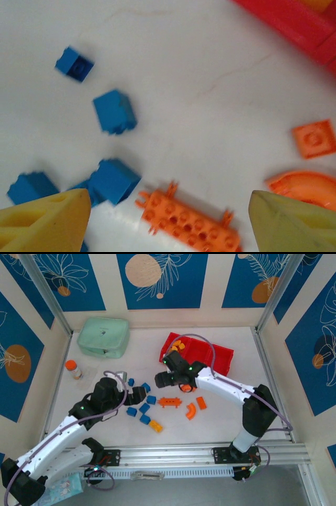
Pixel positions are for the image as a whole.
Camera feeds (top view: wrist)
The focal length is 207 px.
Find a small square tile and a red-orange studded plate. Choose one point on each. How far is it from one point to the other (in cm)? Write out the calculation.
Small square tile: at (314, 139), depth ≈ 19.4 cm
Red-orange studded plate: at (189, 225), depth ≈ 20.7 cm
Difference across the image ≈ 14.7 cm
Depth difference = 20.7 - 19.4 = 1.3 cm
Total distance = sqrt(difference across the image^2 + depth difference^2) = sqrt(14.7^2 + 1.3^2) = 14.8 cm
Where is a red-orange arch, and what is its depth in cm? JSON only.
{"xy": [307, 185], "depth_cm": 19.1}
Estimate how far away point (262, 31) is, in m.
0.22
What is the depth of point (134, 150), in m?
0.24
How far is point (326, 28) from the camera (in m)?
0.17
